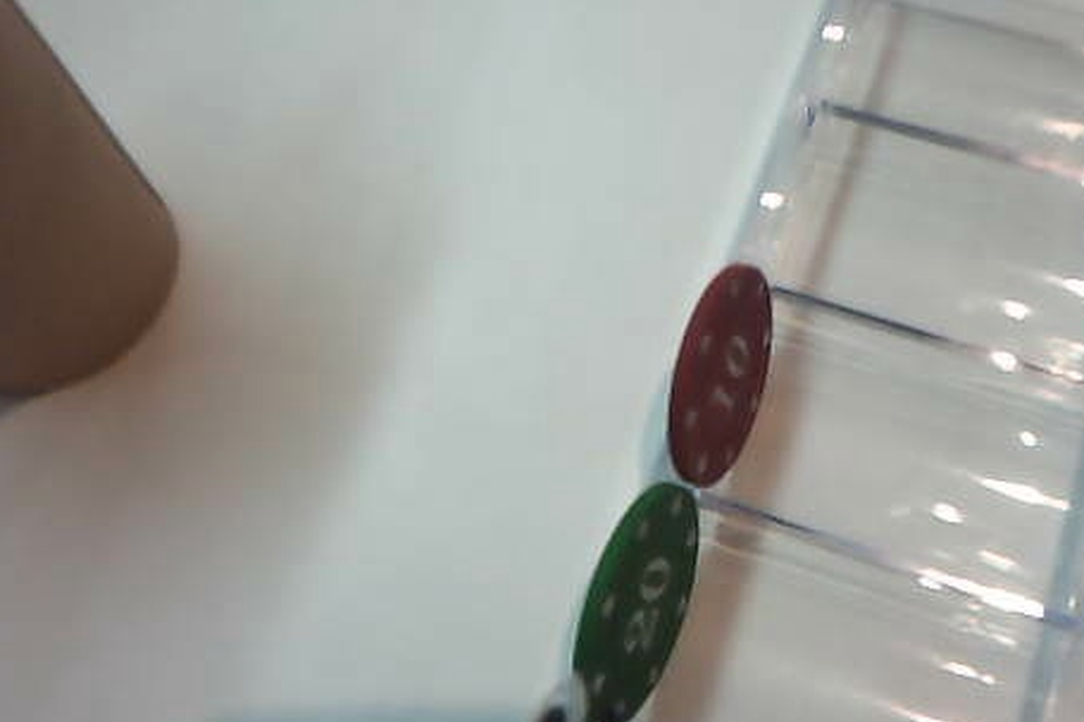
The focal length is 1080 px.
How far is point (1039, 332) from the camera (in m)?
0.203
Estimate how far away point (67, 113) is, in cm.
16.8
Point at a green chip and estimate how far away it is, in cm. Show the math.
Position in the image: (644, 577)
Opposite edges: (606, 709), (670, 485)
Apparent size = √((670 − 606)² + (709 − 485)²) = 233 px
Physical size ≈ 3.4 cm
Distance = focal length × physical size / apparent size = 1080 × 3.4 / 233 = 15.8 cm
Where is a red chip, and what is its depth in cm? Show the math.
Position in the image: (723, 353)
Opposite edges: (693, 479), (746, 266)
Apparent size = √((746 − 693)² + (479 − 266)²) = 219 px
Physical size ≈ 3.6 cm
Distance = focal length × physical size / apparent size = 1080 × 3.6 / 219 = 17.8 cm
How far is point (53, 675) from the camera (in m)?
0.190
